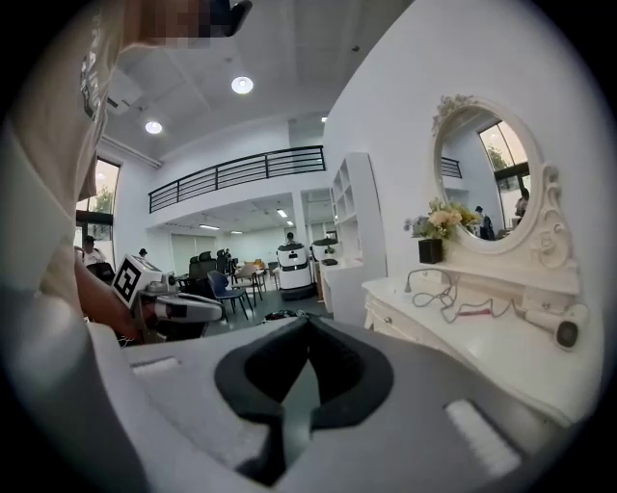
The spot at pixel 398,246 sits 115.0 cm from the camera.
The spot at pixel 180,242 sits 471.6 cm from the camera.
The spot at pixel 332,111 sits 214.7 cm from the camera.
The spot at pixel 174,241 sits 447.8 cm from the camera.
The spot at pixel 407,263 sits 104.0 cm from the camera.
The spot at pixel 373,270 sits 139.8 cm from the camera.
